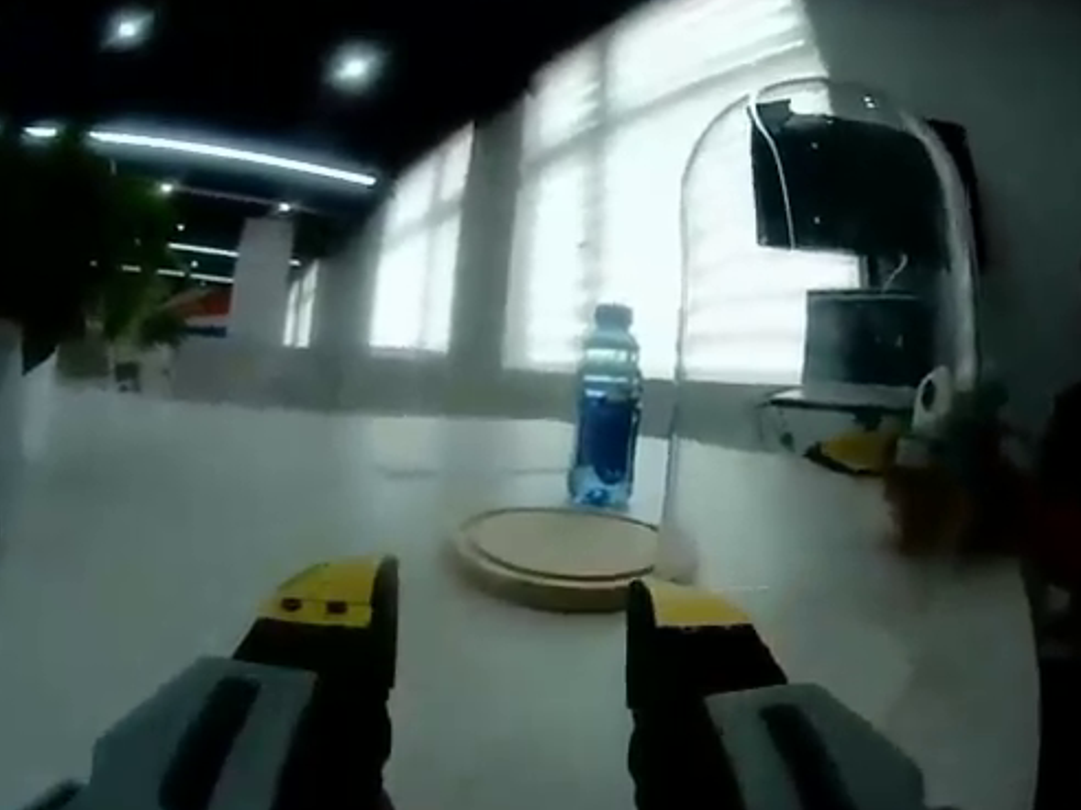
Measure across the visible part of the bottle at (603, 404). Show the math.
Physical size ~ 6.5 cm
Edges: (580, 403), (641, 408)
Size in pixels = sqrt((641 - 580)**2 + (408 - 403)**2) = 61 px
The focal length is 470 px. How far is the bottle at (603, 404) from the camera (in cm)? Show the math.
Depth = focal length * physical size / size in pixels = 470 * 6.5 / 61 = 50.1 cm
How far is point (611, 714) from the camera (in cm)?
13.8
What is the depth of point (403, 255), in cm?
401.8
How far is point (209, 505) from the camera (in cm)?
30.7
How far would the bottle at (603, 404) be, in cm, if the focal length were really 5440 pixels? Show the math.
Depth = focal length * physical size / size in pixels = 5440 * 6.5 / 61 = 579.7 cm
